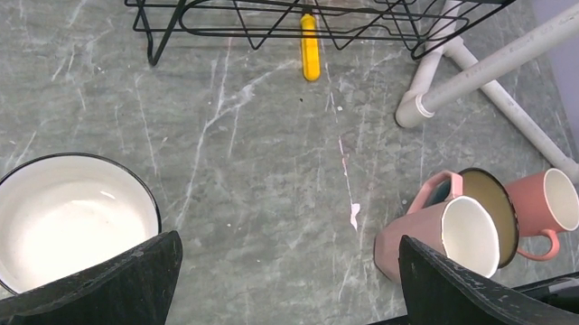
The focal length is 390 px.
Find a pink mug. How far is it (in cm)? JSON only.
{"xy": [544, 194], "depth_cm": 47.4}
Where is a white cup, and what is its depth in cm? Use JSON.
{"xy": [70, 212], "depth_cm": 29.5}
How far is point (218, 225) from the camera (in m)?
0.365
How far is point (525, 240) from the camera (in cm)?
60.3
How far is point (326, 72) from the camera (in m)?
0.485
